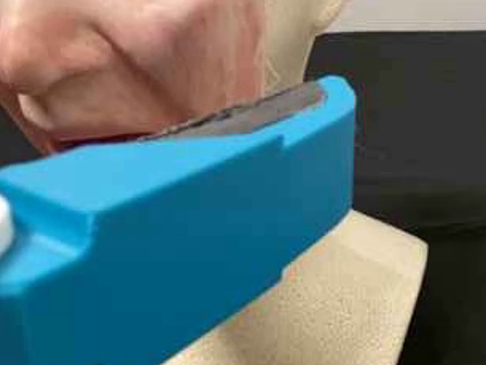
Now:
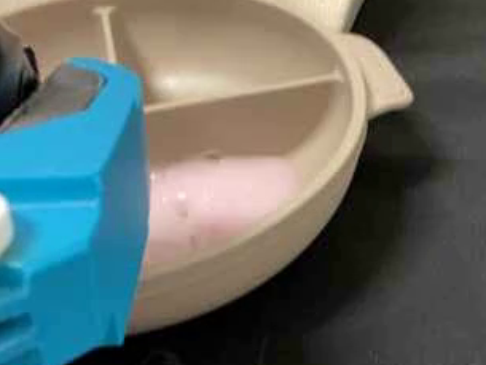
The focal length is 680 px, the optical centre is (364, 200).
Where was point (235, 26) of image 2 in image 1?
out of view
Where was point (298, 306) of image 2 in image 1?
out of view
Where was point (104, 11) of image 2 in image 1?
out of view
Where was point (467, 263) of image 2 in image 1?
out of view
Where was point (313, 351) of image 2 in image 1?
out of view
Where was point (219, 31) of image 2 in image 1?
out of view
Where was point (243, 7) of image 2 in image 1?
out of view
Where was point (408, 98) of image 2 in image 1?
out of view
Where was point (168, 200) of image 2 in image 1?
out of view
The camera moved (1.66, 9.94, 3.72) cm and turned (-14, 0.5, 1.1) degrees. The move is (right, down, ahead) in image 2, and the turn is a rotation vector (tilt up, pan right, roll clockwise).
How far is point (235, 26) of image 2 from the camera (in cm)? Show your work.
Same point in image 1: out of view, so can't triangulate
Depth by eye ≈ 29.9 cm
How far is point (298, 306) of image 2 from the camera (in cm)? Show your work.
Same point in image 1: out of view, so can't triangulate
Depth by eye ≈ 23.4 cm
